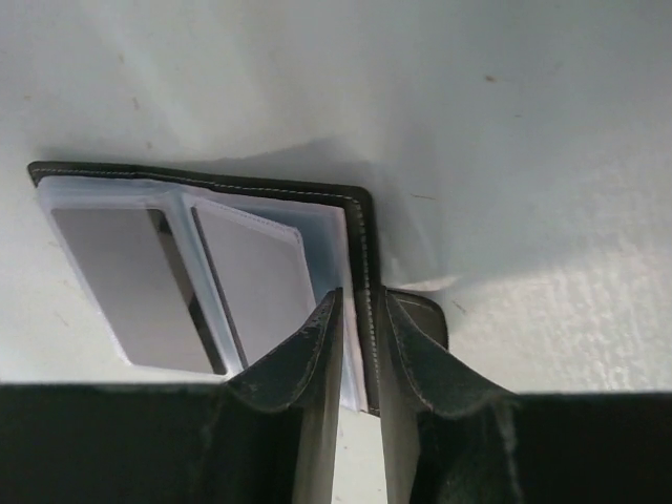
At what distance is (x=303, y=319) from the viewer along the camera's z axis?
0.558ft

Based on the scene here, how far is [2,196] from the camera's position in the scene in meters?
0.234

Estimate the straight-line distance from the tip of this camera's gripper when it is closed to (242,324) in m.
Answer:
0.060

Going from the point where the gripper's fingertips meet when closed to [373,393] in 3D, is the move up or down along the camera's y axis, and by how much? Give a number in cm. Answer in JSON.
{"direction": "down", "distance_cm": 4.0}

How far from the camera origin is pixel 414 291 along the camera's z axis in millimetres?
155

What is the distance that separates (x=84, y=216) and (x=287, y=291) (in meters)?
0.085

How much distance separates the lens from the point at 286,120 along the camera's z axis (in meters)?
0.140

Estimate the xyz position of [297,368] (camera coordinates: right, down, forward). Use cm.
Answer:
(-0.7, 2.2, 8.6)

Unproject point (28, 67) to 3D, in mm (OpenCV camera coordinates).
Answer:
(-115, -69, 176)

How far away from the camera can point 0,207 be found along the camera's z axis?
0.240 meters

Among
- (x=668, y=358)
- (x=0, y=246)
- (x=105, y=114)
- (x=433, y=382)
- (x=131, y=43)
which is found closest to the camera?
(x=433, y=382)

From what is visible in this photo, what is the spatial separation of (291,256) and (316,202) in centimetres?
2.2

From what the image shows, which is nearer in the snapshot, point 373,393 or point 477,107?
point 477,107

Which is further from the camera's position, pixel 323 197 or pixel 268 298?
pixel 268 298

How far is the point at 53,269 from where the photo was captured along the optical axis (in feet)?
0.828

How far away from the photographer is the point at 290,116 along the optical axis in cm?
13.9

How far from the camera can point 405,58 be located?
0.115m

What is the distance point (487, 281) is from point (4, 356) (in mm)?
376

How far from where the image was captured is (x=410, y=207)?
0.138 m

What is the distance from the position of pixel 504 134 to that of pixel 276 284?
0.092 m

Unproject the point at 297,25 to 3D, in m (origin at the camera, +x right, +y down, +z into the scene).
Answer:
(-0.010, -0.061, 0.123)

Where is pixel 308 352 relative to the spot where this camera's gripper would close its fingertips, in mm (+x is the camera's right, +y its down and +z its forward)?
(-13, 4, -55)

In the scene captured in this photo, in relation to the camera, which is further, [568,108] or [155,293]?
[155,293]

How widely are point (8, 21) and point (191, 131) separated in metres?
0.079

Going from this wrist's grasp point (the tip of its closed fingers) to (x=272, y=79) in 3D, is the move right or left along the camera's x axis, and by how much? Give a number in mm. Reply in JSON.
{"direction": "left", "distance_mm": 26}

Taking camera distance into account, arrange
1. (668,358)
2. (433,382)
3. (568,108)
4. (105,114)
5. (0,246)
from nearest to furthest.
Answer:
(433,382) → (568,108) → (668,358) → (105,114) → (0,246)

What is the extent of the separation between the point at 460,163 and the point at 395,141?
0.064 feet
